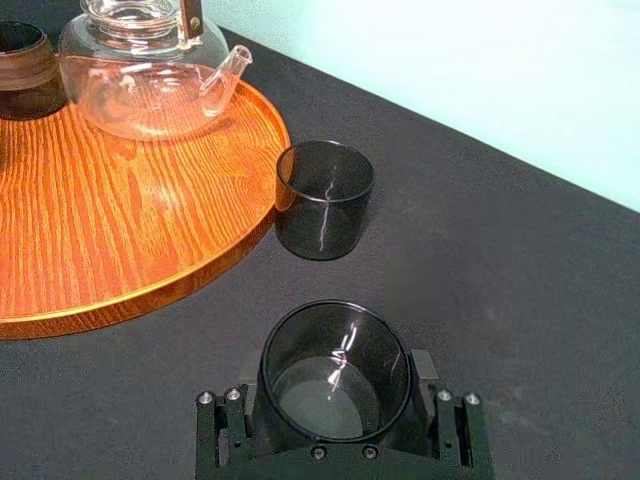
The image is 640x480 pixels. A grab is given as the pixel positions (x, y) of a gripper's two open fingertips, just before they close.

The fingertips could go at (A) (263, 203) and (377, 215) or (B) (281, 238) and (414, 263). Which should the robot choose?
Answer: A

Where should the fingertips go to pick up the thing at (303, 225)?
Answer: [[260, 192], [381, 209]]

